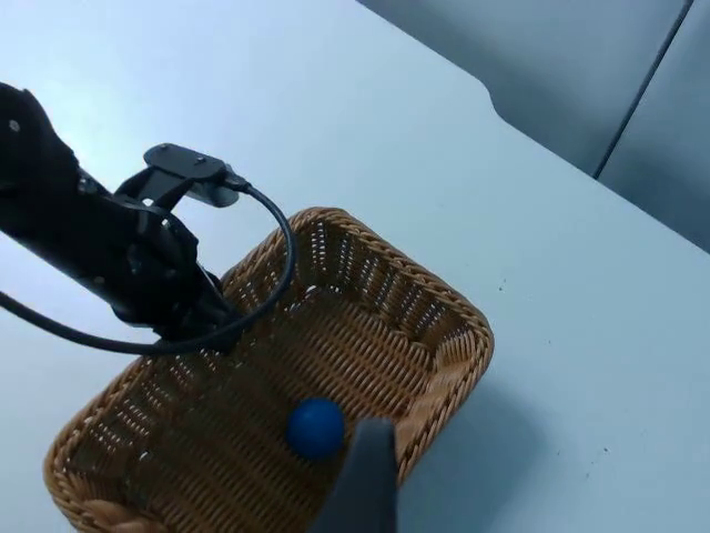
The surface at column 497, row 444 — depth? Reply in plain English.
=> Depth: 0.538 m.
How far from the camera would you say the basket at pixel column 444, row 302 is? Reply in plain English.
=> Roughly 0.527 m from the viewpoint.
What's farther from the viewpoint: the ball at pixel column 316, row 426 or the surface at column 296, row 46? Reply in plain English.
=> The surface at column 296, row 46 is the more distant one.
what is distance of the surface at column 352, row 62 to the camera
Reply in plain English.
=> Somewhere near 0.754 m.
